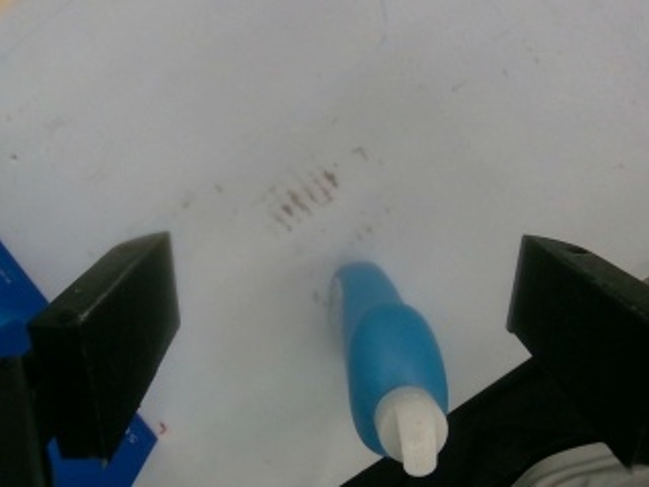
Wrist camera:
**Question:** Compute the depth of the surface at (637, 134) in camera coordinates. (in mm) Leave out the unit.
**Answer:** 388

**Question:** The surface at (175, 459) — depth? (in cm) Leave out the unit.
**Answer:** 40.0

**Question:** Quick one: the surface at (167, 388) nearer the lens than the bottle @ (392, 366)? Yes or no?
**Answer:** No.

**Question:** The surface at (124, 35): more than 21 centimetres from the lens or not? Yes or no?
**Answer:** Yes.

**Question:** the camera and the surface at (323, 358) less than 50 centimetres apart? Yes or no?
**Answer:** Yes.

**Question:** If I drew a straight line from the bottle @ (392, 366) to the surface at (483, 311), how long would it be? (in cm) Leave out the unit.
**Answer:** 20.3

